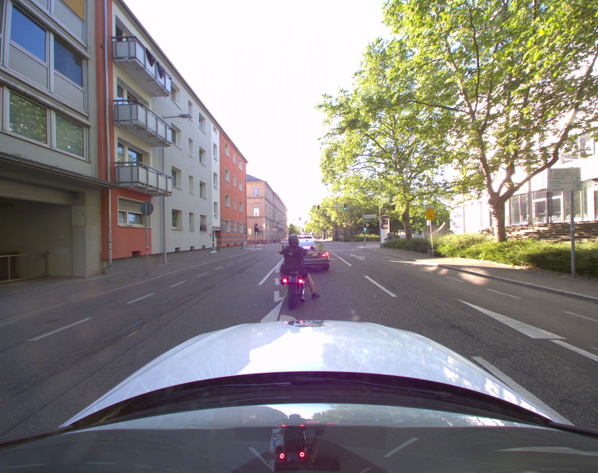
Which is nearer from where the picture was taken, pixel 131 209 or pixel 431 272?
pixel 431 272

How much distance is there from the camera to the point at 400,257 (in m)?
16.1

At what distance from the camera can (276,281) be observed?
306 inches

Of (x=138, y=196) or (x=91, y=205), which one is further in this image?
(x=138, y=196)

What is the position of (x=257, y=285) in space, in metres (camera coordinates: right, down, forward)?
(-1.48, 1.60, 7.19)

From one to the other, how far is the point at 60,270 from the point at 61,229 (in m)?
1.63

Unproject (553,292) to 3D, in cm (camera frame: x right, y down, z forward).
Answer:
(680, 154, 608)

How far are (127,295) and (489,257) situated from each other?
1475 centimetres

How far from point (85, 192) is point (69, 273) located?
331 centimetres

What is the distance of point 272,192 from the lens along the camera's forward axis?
2340 inches

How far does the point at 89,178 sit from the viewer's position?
7.99 metres

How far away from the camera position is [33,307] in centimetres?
539

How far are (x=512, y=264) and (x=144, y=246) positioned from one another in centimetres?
1742

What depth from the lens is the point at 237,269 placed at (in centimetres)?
1122

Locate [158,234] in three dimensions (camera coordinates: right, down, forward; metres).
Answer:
(-8.34, -0.03, 12.88)

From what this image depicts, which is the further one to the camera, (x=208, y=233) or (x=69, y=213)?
(x=208, y=233)

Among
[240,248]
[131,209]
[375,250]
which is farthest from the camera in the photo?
[240,248]

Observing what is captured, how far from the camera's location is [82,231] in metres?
8.89

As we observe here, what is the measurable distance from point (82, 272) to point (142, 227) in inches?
135

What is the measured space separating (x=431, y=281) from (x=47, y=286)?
12.7 metres

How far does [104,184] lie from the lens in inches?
342

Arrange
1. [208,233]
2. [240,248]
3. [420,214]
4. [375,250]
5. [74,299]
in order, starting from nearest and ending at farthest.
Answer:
[74,299], [208,233], [375,250], [420,214], [240,248]

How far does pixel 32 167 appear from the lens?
251 inches
